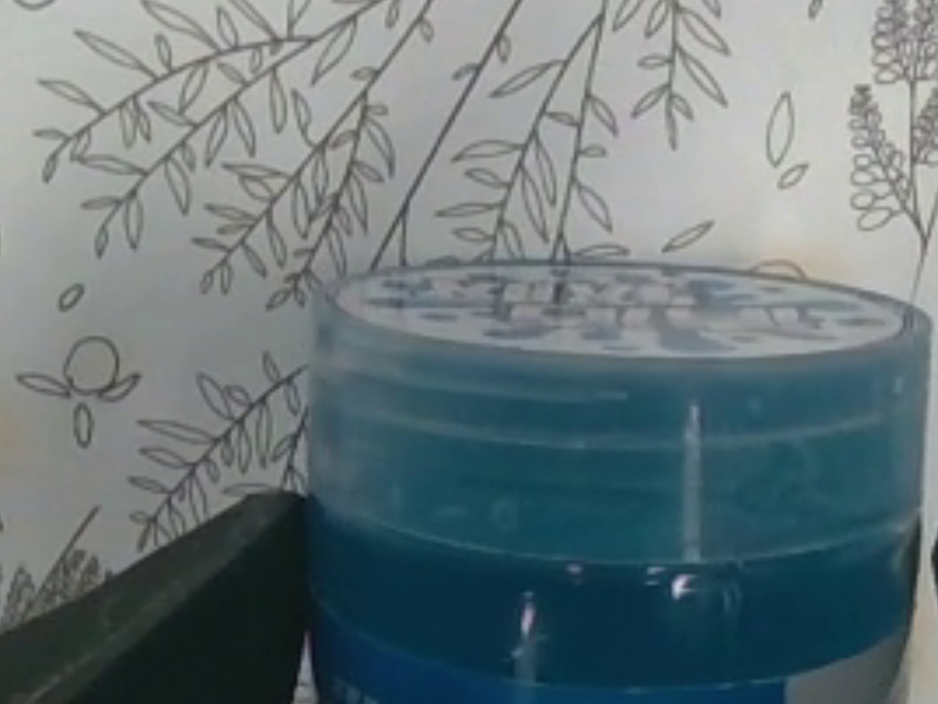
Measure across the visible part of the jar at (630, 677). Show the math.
Real span ≈ 5.8 cm
Edges: (316, 677), (901, 677)
Span in the image = 901 - 316 = 585 px
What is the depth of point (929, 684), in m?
0.199
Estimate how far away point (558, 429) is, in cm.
11.7
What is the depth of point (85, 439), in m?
0.167
